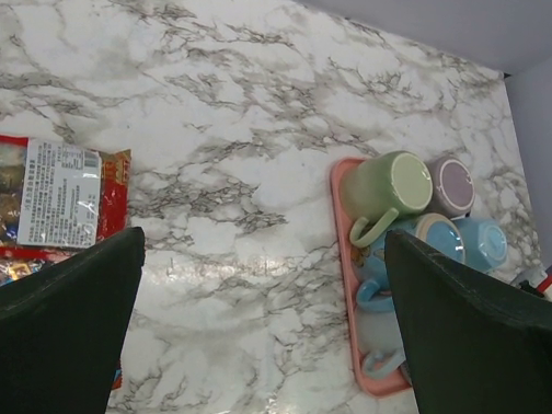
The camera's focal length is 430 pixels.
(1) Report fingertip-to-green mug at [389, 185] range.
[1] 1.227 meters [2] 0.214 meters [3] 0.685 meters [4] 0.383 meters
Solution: [4]
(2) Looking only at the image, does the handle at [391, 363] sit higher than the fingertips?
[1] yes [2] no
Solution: [2]
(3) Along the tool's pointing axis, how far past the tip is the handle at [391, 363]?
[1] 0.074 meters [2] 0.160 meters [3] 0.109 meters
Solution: [1]
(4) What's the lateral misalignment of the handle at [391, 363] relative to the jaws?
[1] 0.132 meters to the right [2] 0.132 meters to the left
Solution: [1]
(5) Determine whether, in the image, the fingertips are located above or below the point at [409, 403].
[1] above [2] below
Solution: [1]
